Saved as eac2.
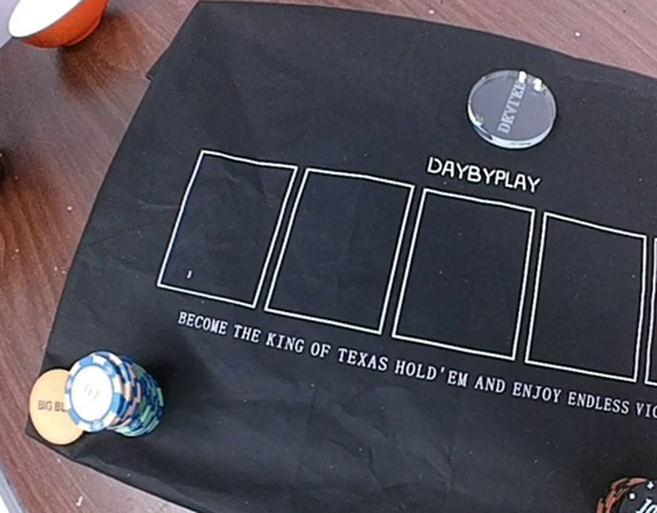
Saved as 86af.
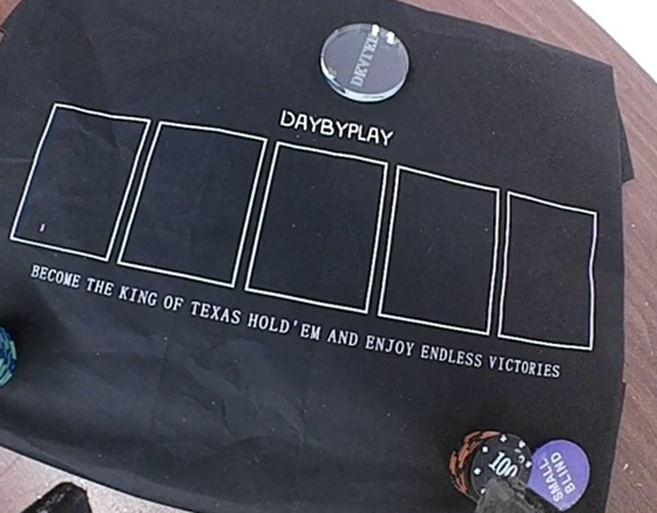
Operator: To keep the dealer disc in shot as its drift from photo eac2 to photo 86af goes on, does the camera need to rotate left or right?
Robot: left
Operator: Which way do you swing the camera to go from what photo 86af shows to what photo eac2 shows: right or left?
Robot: left
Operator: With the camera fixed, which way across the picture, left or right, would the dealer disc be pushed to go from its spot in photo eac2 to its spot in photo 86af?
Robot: left
